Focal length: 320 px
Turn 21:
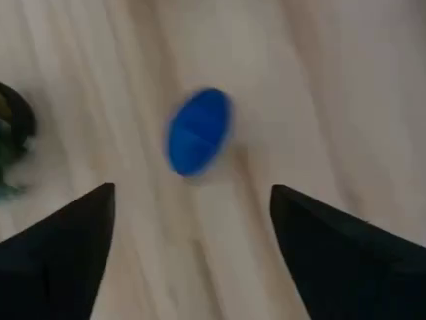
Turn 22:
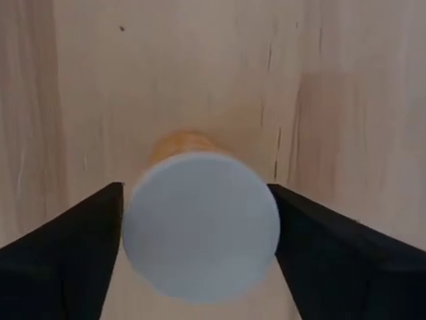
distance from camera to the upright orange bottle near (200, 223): 8.7 cm
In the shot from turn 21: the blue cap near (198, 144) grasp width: 3.9 cm
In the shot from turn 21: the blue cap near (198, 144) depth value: 21.9 cm
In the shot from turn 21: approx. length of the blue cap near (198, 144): 6.5 cm
